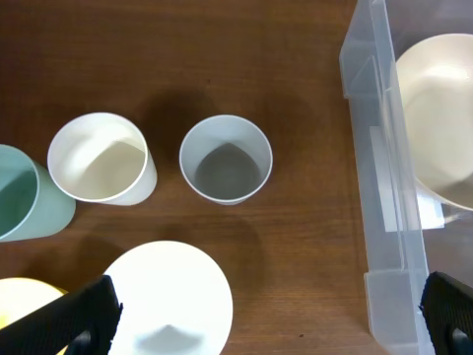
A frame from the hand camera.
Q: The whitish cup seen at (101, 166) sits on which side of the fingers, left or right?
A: left
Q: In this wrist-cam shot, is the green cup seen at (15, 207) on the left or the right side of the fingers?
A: left
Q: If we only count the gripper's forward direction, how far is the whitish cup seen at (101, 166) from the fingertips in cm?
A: 22.2 cm
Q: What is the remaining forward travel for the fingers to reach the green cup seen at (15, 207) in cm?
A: 19.4 cm
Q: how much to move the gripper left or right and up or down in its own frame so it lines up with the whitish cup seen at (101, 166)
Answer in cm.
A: left 17.4 cm and down 5.8 cm
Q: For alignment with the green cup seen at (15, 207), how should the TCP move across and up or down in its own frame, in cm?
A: left 25.3 cm and down 8.9 cm
